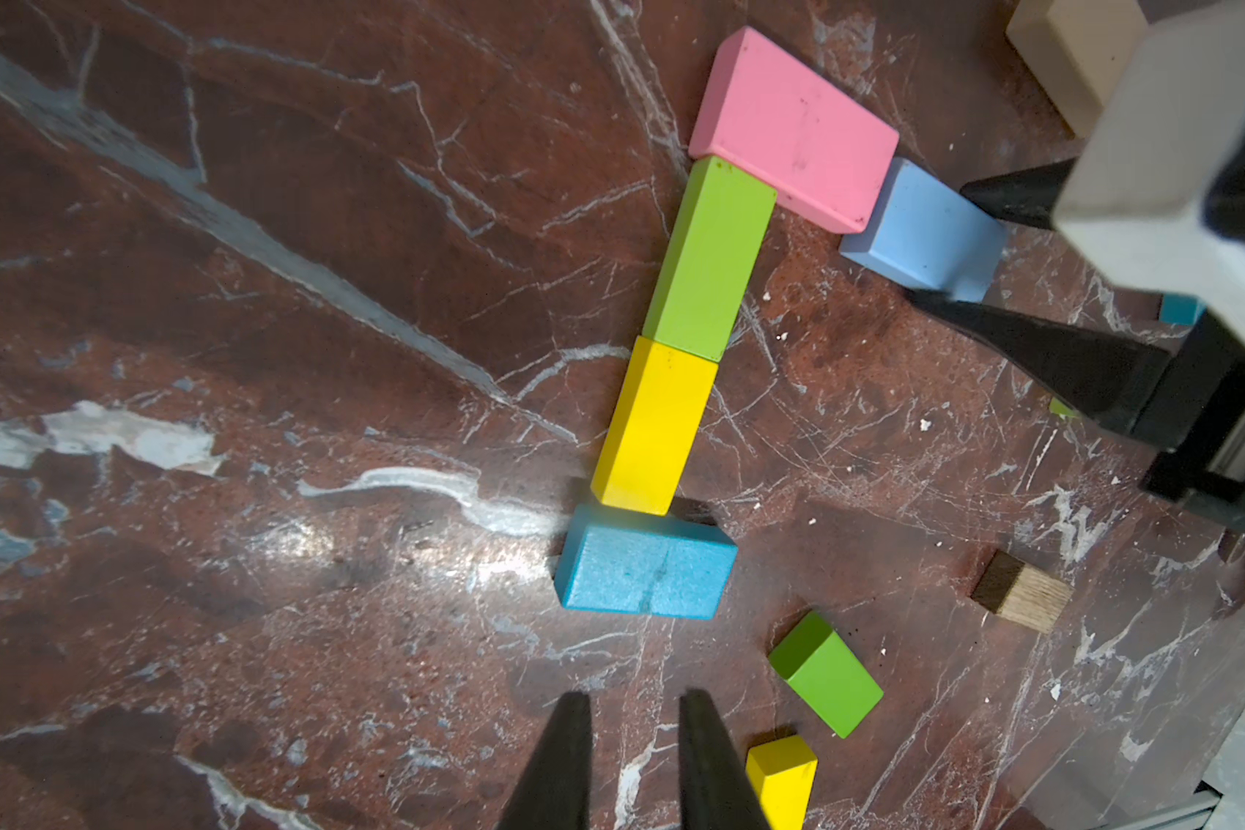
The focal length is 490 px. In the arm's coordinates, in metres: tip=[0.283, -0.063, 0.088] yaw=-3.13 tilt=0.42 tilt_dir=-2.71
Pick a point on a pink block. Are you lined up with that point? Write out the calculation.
Pink block: at (778, 120)
Where the gripper would land: (547, 529)
Error right in the picture ≈ 0.067 m
Error up in the picture ≈ 0.115 m
Picture right, in the arm's axes = (cos(yaw), sin(yaw)) = (cos(-3.13), sin(-3.13)) = (-1.000, -0.012)
Picture up, in the arm's axes = (-sin(yaw), cos(yaw)) = (0.012, -1.000)
Move = error right · picture right + error up · picture up = 0.067 · (-1.000, -0.012) + 0.115 · (0.012, -1.000) = (-0.066, -0.116) m
Target = tip + move = (0.283, -0.063) + (-0.066, -0.116) = (0.217, -0.179) m
Distance to move = √((-0.066)² + (-0.116)²) = 0.133 m
Lined up (within 0.02 m)? 0.133 ≥ 0.02, so no
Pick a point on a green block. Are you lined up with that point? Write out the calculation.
Green block: at (729, 203)
Where the gripper would land: (547, 529)
Error right in the picture ≈ 0.054 m
Error up in the picture ≈ 0.095 m
Picture right, in the arm's axes = (cos(yaw), sin(yaw)) = (cos(-3.13), sin(-3.13)) = (-1.000, -0.012)
Picture up, in the arm's axes = (-sin(yaw), cos(yaw)) = (0.012, -1.000)
Move = error right · picture right + error up · picture up = 0.054 · (-1.000, -0.012) + 0.095 · (0.012, -1.000) = (-0.053, -0.096) m
Target = tip + move = (0.283, -0.063) + (-0.053, -0.096) = (0.230, -0.159) m
Distance to move = √((-0.053)² + (-0.096)²) = 0.110 m
Lined up (within 0.02 m)? 0.110 ≥ 0.02, so no
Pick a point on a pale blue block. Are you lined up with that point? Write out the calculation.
Pale blue block: at (929, 242)
Where the gripper would land: (547, 529)
Error right in the picture ≈ 0.132 m
Error up in the picture ≈ 0.086 m
Picture right, in the arm's axes = (cos(yaw), sin(yaw)) = (cos(-3.13), sin(-3.13)) = (-1.000, -0.012)
Picture up, in the arm's axes = (-sin(yaw), cos(yaw)) = (0.012, -1.000)
Move = error right · picture right + error up · picture up = 0.132 · (-1.000, -0.012) + 0.086 · (0.012, -1.000) = (-0.131, -0.088) m
Target = tip + move = (0.283, -0.063) + (-0.131, -0.088) = (0.152, -0.151) m
Distance to move = √((-0.131)² + (-0.088)²) = 0.158 m
Lined up (within 0.02 m)? 0.158 ≥ 0.02, so no
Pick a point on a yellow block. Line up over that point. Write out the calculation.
Yellow block: at (665, 389)
Where the gripper would land: (547, 529)
Error right in the picture ≈ 0.036 m
Error up in the picture ≈ 0.046 m
Picture right, in the arm's axes = (cos(yaw), sin(yaw)) = (cos(-3.13), sin(-3.13)) = (-1.000, -0.012)
Picture up, in the arm's axes = (-sin(yaw), cos(yaw)) = (0.012, -1.000)
Move = error right · picture right + error up · picture up = 0.036 · (-1.000, -0.012) + 0.046 · (0.012, -1.000) = (-0.035, -0.046) m
Target = tip + move = (0.283, -0.063) + (-0.035, -0.046) = (0.248, -0.109) m
Distance to move = √((-0.035)² + (-0.046)²) = 0.058 m
Already lined up (within 0.02 m)? 0.058 ≥ 0.02, so no
